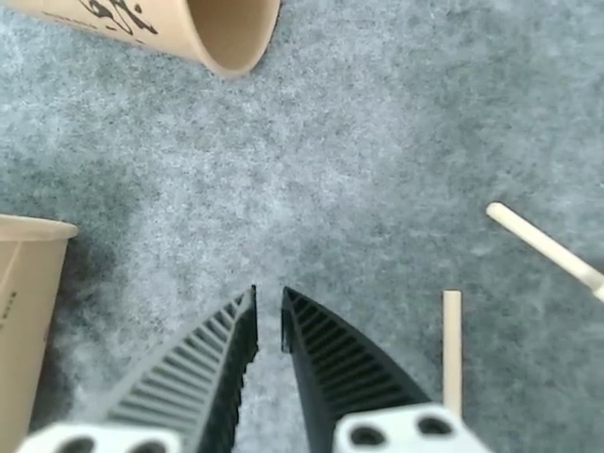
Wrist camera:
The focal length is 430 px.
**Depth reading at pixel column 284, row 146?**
approximately 15.9 centimeters

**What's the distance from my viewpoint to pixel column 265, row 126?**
approximately 16.0 centimeters

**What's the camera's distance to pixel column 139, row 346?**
approximately 15.6 centimeters

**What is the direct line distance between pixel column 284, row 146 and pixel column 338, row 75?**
approximately 3.4 centimeters

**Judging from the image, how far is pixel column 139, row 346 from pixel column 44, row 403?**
approximately 4.1 centimeters

